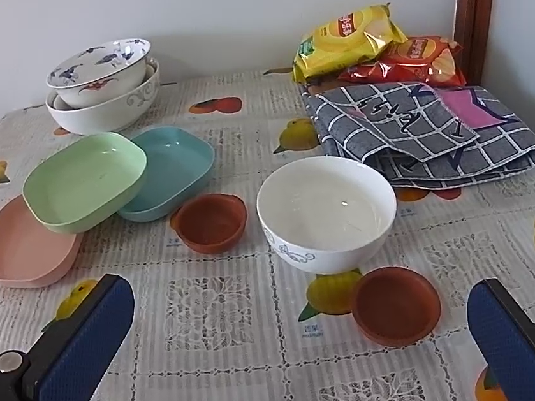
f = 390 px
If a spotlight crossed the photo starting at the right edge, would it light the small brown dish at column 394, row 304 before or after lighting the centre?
Before.
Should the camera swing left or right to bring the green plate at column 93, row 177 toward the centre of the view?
Left.
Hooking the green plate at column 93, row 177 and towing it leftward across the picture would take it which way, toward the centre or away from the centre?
Away from the centre.
